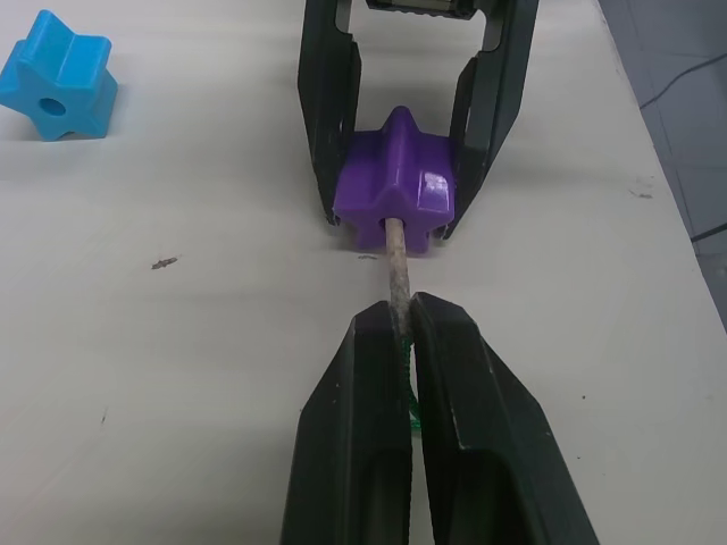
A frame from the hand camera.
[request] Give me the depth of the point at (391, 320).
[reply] 8.1 cm
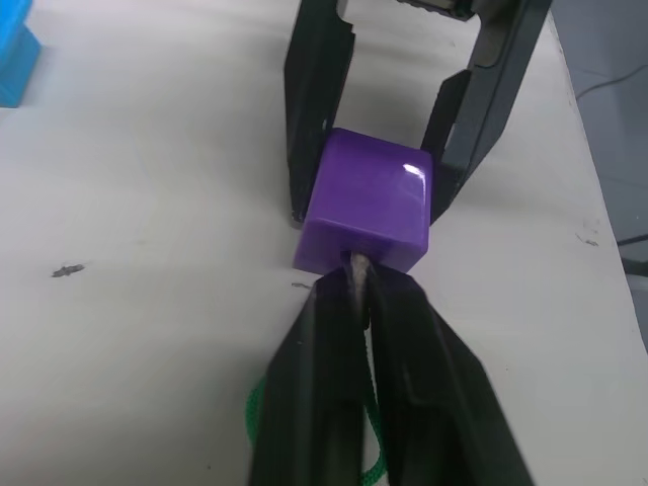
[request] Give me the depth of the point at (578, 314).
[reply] 11.9 cm
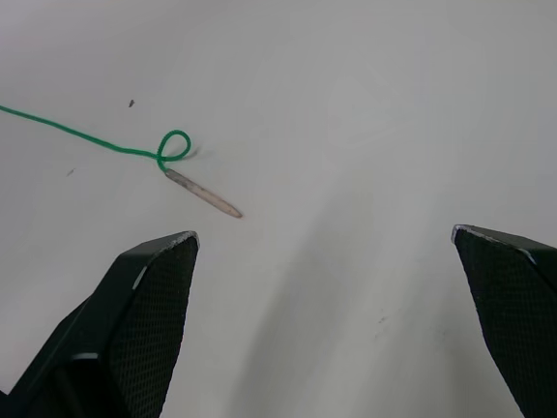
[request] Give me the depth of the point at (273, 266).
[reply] 16.8 cm
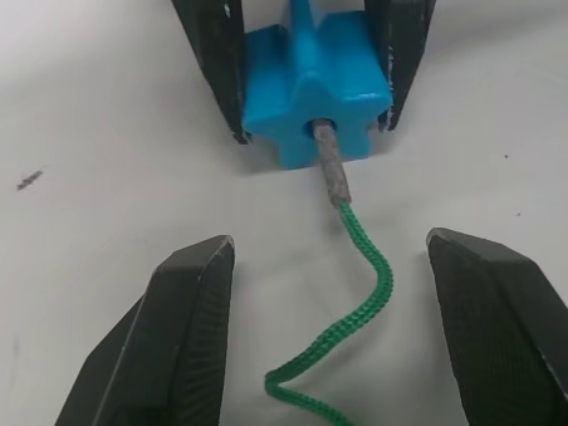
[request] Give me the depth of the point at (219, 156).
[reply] 12.6 cm
